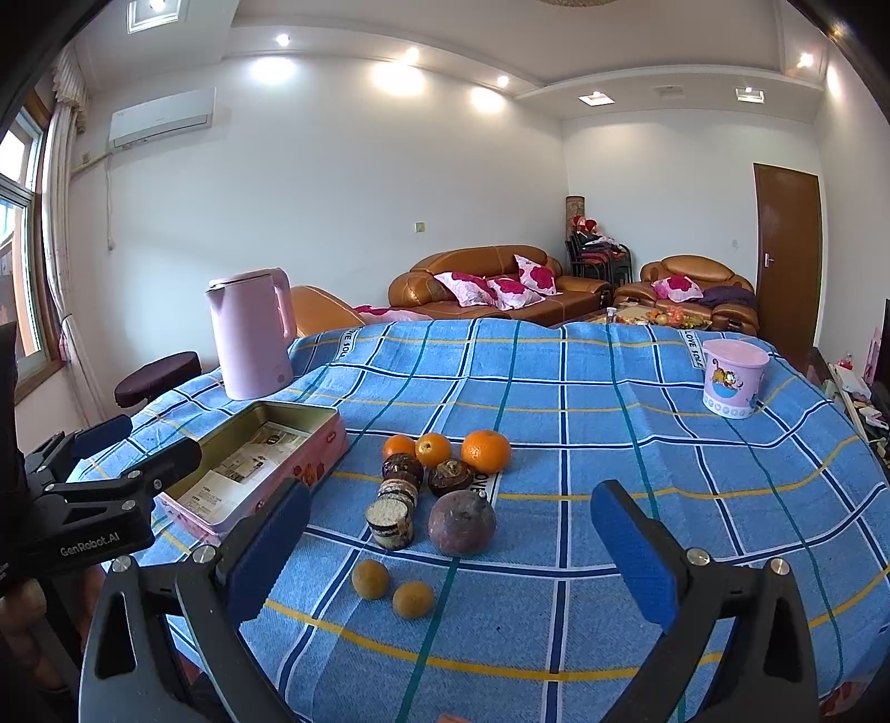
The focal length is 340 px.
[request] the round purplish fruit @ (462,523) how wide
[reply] 1.9in or so.
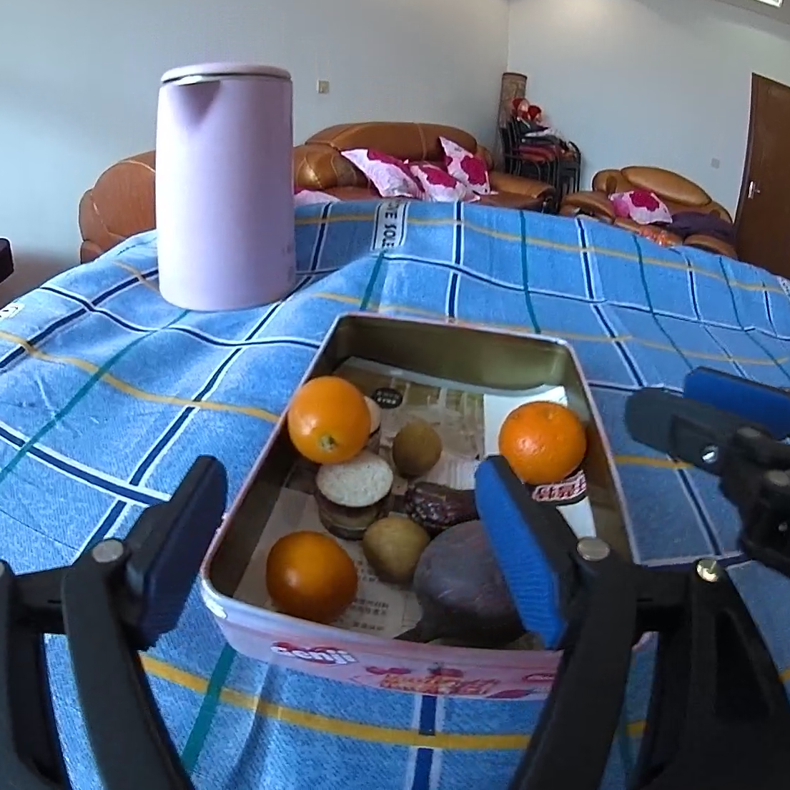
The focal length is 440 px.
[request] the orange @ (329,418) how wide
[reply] 1.4in or so.
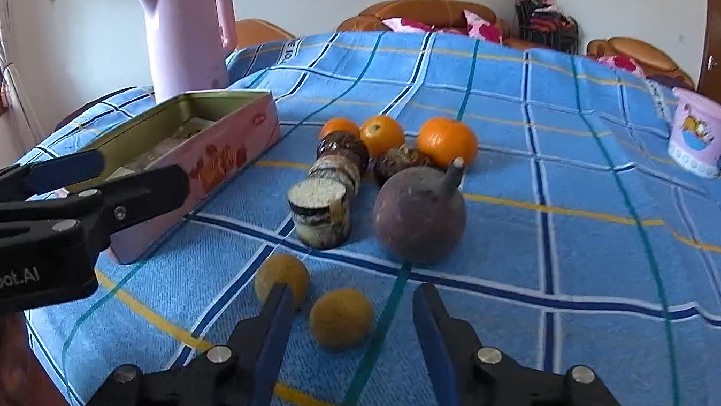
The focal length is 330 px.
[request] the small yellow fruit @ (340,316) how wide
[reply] 1.1in or so.
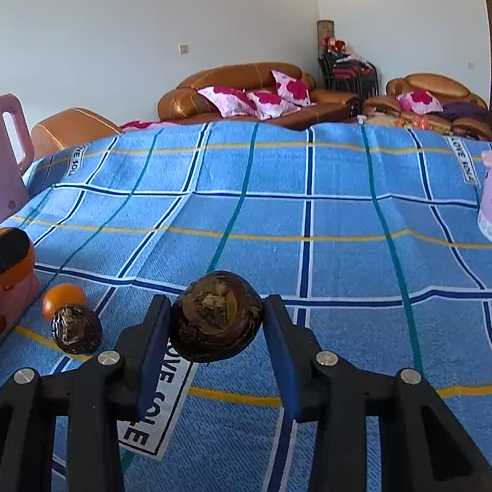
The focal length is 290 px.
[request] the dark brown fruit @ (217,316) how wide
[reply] 1.6in or so.
